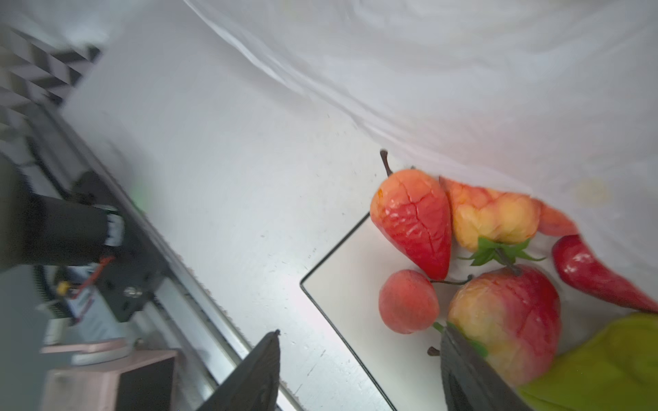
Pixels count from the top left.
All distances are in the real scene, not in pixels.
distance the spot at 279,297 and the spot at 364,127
~168 millimeters.
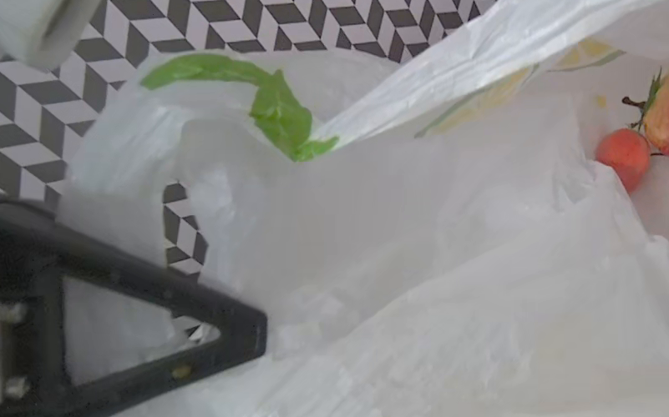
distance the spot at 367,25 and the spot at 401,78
~511 millimeters.
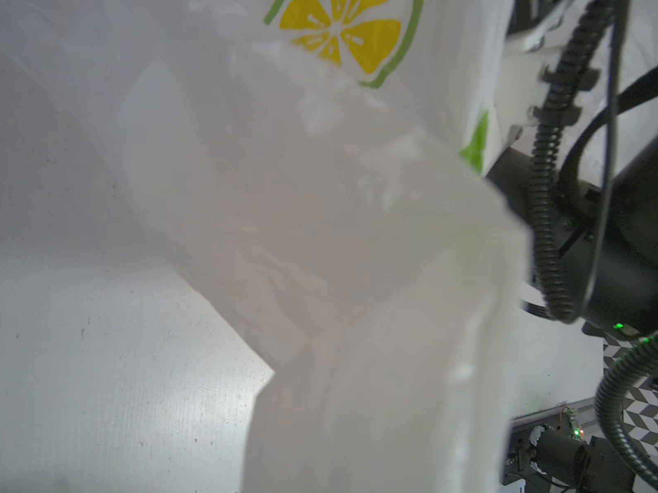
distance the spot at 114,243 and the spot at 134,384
~115 millimeters.
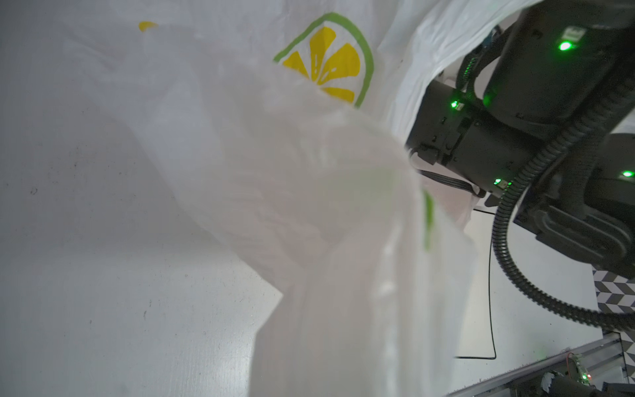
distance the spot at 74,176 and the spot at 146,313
~136 millimeters.
